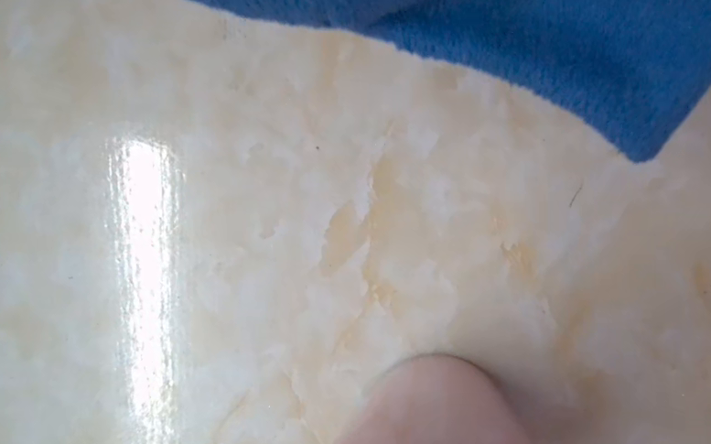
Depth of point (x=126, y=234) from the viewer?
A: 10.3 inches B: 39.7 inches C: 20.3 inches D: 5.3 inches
A
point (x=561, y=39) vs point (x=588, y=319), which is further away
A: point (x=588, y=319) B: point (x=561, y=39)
A
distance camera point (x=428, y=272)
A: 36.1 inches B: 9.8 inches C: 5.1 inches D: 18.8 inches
B
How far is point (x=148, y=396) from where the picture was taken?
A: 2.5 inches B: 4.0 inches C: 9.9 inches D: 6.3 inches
C
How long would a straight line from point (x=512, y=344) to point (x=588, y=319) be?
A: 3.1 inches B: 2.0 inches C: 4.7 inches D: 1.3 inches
D
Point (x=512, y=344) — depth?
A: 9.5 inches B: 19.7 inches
A
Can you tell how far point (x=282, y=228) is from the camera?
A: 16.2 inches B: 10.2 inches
B
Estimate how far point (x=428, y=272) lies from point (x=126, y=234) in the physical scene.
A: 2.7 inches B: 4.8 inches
B
